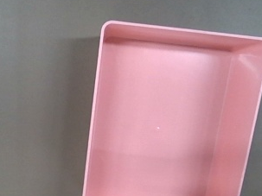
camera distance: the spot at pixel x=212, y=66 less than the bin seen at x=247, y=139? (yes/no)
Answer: no
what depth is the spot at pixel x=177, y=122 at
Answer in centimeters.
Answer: Roughly 61.1 centimeters from the viewpoint.
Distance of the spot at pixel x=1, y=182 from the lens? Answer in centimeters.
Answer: I'd say 57.8 centimeters.
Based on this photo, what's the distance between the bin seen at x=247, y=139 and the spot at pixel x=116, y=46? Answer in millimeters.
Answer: About 257 millimeters apart.
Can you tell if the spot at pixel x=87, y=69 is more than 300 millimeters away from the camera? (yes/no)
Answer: yes
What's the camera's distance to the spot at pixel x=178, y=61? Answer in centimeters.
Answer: I'd estimate 60.3 centimeters.
